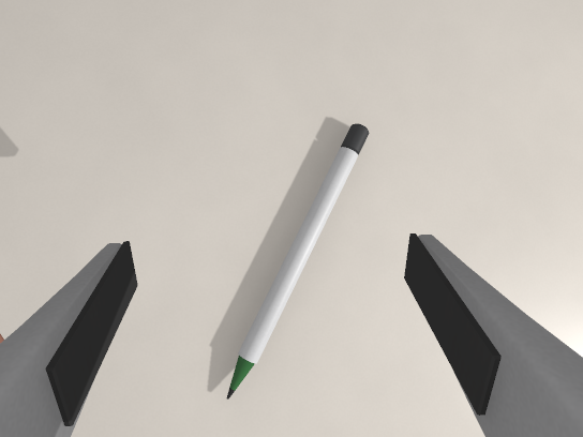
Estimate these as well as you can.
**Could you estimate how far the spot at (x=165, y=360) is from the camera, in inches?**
6.0 inches

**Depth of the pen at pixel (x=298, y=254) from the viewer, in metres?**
0.157 metres

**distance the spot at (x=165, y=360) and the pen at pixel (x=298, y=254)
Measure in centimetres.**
6.3 centimetres

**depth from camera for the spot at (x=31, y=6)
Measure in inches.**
5.9 inches

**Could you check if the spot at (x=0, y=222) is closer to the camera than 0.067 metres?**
nope

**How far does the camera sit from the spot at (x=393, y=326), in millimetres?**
172 millimetres

